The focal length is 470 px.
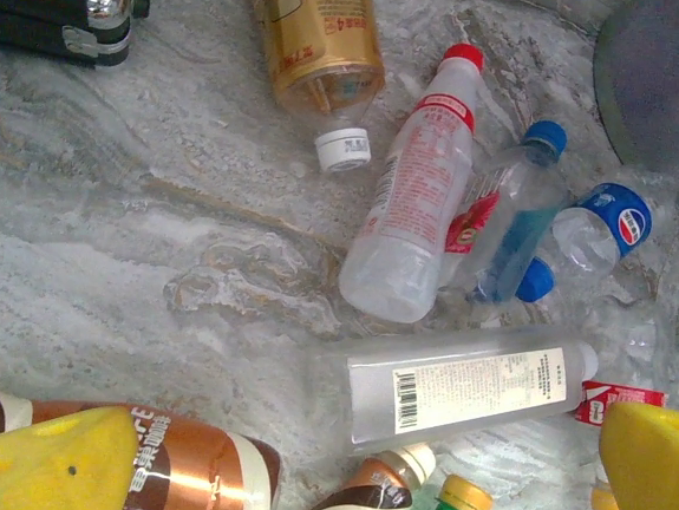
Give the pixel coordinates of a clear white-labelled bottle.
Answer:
[471, 386]

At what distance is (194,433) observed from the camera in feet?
0.685

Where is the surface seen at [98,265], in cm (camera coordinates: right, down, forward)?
(-12.4, 0.5, 24.3)

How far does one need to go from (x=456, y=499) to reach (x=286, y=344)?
0.136 meters

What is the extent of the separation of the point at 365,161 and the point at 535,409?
0.181m

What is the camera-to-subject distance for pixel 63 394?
0.755ft

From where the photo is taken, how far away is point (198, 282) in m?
0.262

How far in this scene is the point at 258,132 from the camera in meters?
0.285

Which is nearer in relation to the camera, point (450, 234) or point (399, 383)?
point (399, 383)

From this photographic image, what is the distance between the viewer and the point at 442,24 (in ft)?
1.163

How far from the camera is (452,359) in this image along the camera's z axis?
0.836 feet

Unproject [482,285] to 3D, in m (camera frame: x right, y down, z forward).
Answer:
(0.091, 0.019, 0.292)

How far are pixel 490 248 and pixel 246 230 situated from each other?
0.153m

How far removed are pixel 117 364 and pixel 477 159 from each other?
0.279 m

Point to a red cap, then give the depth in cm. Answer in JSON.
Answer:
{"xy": [463, 56], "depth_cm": 32.3}

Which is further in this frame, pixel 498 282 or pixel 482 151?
pixel 482 151

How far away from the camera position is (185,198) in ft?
0.865

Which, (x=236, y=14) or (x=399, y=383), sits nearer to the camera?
(x=399, y=383)

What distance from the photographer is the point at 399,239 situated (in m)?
0.246
